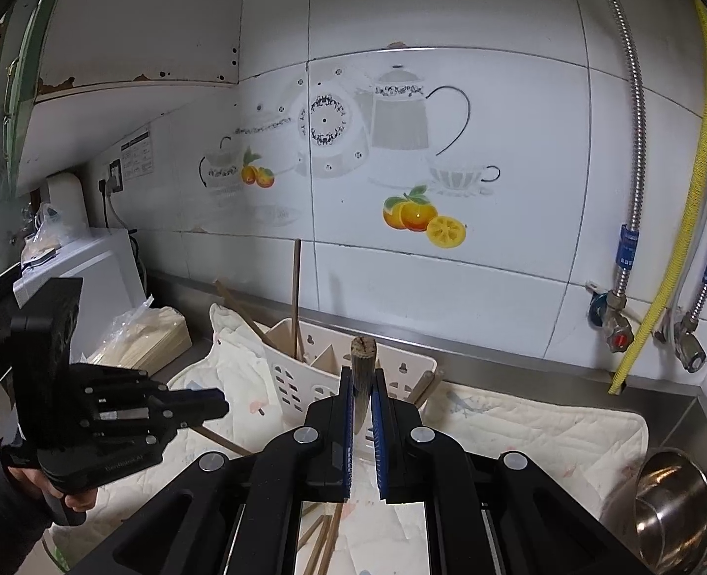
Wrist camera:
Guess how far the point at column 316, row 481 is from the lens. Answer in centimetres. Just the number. 6.3
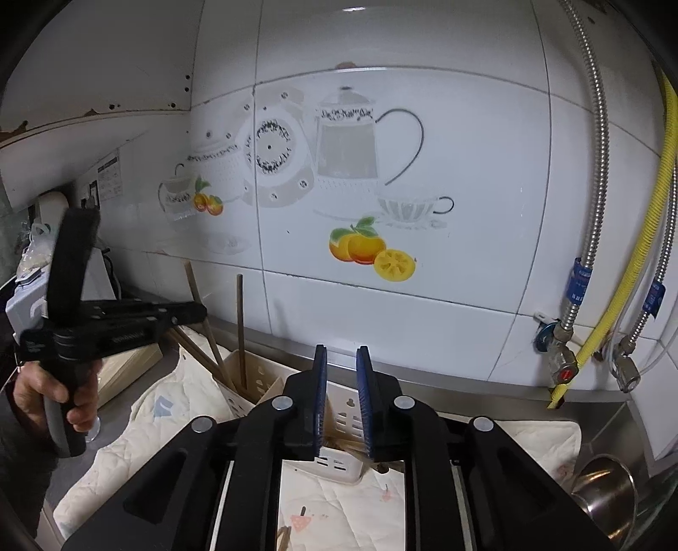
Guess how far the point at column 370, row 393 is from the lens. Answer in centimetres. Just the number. 8.6
